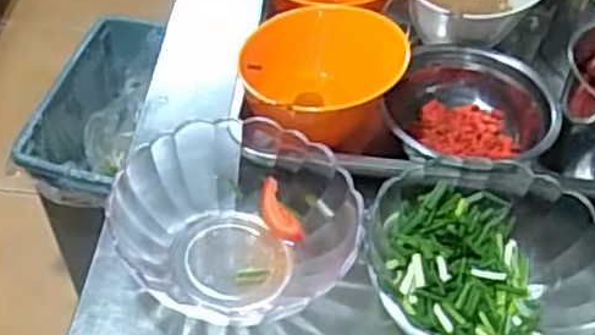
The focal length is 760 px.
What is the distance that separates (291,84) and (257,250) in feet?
0.615

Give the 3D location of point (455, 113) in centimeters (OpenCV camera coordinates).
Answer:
(15.7, -5.3, 79.0)

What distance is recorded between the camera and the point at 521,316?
2.041ft

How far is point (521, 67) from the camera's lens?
30.87 inches

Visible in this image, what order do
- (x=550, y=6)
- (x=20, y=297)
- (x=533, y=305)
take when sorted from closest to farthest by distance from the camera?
1. (x=533, y=305)
2. (x=550, y=6)
3. (x=20, y=297)

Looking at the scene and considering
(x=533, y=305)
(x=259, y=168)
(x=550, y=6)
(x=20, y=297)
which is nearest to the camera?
(x=533, y=305)

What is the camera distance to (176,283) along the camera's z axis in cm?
61.3

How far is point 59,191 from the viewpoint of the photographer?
1.151 meters

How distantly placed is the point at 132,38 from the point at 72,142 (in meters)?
0.241

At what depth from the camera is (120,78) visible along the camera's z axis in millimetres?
1457

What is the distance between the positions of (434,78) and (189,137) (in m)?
0.272

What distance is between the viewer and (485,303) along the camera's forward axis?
626 millimetres

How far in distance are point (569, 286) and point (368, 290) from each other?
16.6 centimetres

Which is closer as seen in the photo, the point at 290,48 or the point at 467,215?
the point at 467,215

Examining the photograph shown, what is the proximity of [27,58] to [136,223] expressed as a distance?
1.931 metres

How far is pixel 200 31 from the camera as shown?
1.027 metres

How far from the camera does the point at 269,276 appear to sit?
0.631 m

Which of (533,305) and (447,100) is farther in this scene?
(447,100)

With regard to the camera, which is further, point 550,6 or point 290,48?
point 550,6

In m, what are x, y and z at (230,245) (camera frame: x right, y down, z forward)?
(-0.059, 0.068, 0.654)

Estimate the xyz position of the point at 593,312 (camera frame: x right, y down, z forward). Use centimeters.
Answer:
(22.4, 11.2, 59.4)

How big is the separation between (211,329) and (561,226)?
30.8 centimetres

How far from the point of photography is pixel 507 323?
2.022 feet
